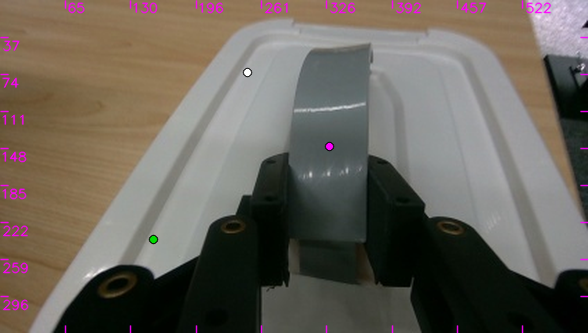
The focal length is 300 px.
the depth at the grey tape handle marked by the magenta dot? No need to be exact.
98mm.

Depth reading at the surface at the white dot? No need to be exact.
207mm.

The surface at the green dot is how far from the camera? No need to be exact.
145mm.

